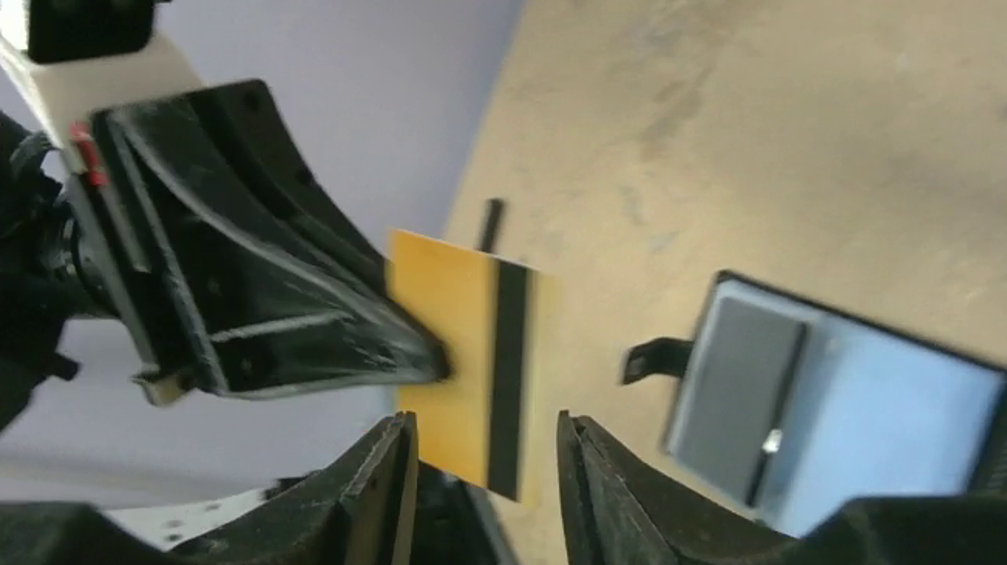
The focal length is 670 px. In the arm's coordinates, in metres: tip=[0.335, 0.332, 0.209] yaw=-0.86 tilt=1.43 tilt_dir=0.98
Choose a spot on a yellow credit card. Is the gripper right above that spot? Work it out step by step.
Yellow credit card: pixel (478, 297)
Where the gripper would land: (983, 511)
Error right in the image ~ -0.019 m
Error up in the image ~ 0.045 m
Image right, in the arm's axes = (cos(yaw), sin(yaw)) = (cos(-0.86), sin(-0.86)) = (0.652, -0.758)
Image up, in the arm's axes = (-sin(yaw), cos(yaw)) = (0.758, 0.652)
Move = error right * image right + error up * image up = -0.019 * (0.652, -0.758) + 0.045 * (0.758, 0.652) = (0.022, 0.044) m
New position = tip + move = (0.335, 0.332) + (0.022, 0.044) = (0.357, 0.376) m
Length of the move = sqrt(0.022**2 + 0.044**2) = 0.049 m
Lined up (within 0.02 m)? 0.049 >= 0.02, so no
